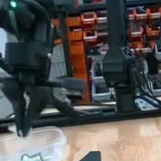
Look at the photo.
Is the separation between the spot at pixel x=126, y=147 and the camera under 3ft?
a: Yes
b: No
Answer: a
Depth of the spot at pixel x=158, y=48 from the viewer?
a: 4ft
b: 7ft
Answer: b
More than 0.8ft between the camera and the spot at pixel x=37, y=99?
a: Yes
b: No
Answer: a
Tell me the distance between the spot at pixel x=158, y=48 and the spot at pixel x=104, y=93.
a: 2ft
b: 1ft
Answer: a
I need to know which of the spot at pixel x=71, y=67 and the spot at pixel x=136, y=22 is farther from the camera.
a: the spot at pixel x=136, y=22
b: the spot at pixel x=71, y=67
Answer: b
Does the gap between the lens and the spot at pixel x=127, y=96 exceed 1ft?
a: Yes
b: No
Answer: a
